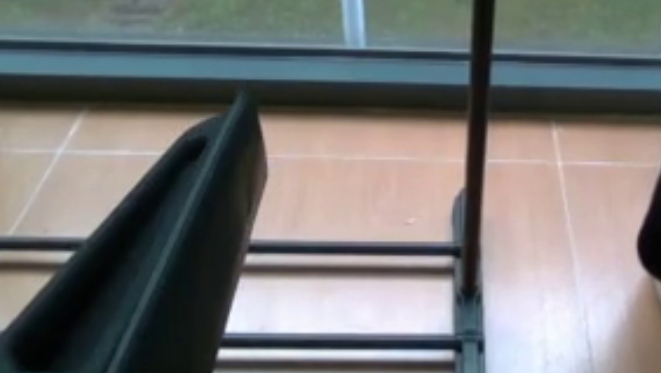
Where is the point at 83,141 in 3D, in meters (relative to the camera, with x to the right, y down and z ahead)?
(-0.382, -0.072, 1.317)

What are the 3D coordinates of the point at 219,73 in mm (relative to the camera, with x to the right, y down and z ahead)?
(-179, -190, 1349)

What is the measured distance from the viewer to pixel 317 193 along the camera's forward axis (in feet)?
3.923

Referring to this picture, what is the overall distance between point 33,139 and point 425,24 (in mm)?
665

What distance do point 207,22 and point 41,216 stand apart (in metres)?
0.434

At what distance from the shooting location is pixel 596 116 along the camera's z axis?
130.9cm

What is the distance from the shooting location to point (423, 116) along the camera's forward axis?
132.8 cm

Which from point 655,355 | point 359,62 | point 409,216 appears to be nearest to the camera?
point 655,355

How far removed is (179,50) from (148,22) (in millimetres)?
70

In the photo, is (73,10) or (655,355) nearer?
(655,355)

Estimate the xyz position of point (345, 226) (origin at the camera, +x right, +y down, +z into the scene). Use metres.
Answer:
(0.028, 0.059, 1.142)

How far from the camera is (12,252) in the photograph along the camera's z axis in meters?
1.151

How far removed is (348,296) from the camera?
1048mm

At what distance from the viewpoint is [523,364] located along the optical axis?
94.5 cm

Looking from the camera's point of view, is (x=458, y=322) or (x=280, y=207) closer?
(x=458, y=322)

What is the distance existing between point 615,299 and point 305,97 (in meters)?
0.636

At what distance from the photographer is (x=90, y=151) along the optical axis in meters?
1.301

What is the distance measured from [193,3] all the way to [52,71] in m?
0.253

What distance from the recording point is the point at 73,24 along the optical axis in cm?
143.1

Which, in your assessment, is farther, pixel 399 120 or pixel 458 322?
pixel 399 120

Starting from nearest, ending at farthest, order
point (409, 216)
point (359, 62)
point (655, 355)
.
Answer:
point (655, 355) < point (409, 216) < point (359, 62)

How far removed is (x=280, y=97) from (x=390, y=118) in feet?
0.637

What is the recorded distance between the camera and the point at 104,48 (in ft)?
4.665
